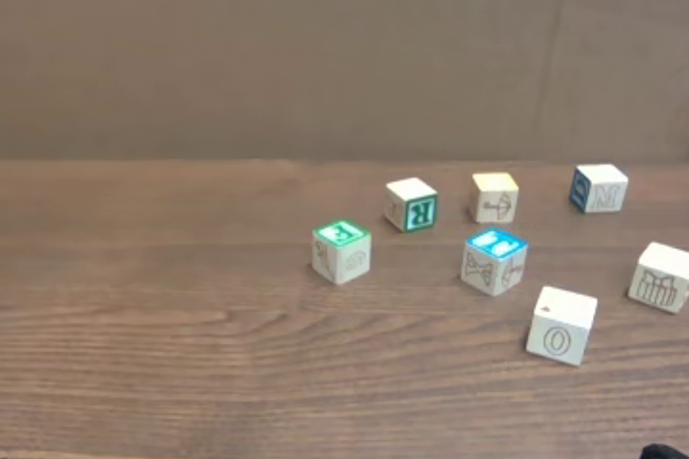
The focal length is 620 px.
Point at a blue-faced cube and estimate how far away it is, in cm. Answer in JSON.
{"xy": [494, 249], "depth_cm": 40.3}
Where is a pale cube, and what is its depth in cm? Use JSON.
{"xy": [563, 318], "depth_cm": 34.2}
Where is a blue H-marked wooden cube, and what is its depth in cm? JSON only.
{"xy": [601, 182], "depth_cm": 48.6}
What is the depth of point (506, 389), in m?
0.338
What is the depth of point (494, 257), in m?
0.398
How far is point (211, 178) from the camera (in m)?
0.581
